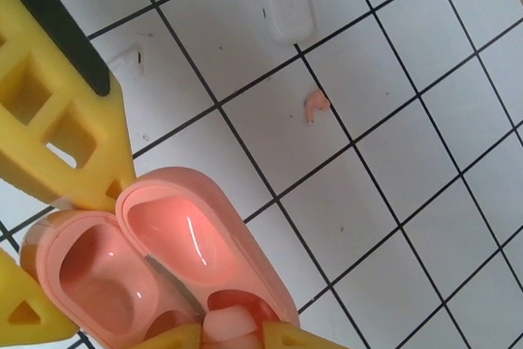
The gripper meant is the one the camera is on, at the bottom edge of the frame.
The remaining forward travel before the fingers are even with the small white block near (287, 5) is 32.0 cm.
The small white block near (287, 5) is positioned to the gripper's right.
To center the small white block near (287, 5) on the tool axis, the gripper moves 5.4 cm to the right and 7.9 cm up.
